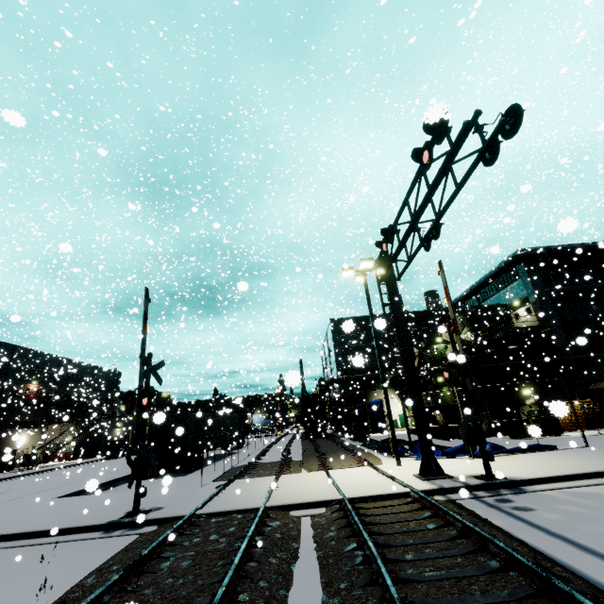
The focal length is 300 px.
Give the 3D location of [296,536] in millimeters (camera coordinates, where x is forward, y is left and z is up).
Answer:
(7168, 123, -5566)

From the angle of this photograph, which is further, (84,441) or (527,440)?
(84,441)

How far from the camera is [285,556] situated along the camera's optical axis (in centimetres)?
613

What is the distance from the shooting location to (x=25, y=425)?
39094 millimetres

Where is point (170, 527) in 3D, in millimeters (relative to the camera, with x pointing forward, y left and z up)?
(8367, 3648, -6236)

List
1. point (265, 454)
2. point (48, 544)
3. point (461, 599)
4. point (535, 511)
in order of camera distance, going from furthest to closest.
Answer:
1. point (265, 454)
2. point (48, 544)
3. point (535, 511)
4. point (461, 599)

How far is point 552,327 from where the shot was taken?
81.6 feet

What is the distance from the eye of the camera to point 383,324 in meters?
2.25

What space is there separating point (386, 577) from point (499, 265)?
3004 cm

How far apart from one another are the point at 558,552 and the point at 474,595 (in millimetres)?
2356

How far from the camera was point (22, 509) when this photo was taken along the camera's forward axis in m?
12.2

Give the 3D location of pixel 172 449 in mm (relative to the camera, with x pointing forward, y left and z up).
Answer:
(20672, 8882, -10110)

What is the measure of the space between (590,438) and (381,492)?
15.9 meters

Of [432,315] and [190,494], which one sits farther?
[432,315]

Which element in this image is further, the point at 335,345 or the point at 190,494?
the point at 335,345

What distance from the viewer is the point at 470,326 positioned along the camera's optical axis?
3647 cm

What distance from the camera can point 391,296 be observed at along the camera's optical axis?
13.1m

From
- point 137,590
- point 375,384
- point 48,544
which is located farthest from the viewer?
point 375,384

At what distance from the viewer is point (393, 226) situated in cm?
1117

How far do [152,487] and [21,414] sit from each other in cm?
3724

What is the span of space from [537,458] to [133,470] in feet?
50.1

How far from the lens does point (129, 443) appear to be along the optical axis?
1976 inches

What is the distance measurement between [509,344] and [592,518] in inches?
1083
